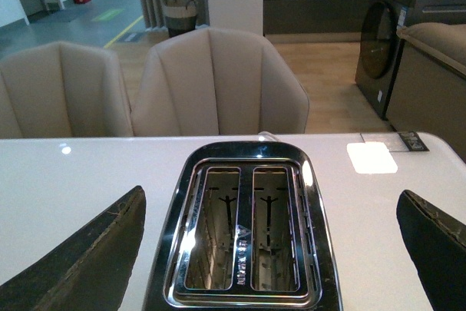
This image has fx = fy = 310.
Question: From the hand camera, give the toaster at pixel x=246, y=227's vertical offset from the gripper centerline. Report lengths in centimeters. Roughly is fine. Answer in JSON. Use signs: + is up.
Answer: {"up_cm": -15}

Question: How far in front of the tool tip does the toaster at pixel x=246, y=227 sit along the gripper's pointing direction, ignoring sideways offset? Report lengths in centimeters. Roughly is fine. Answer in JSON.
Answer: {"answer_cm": 12}

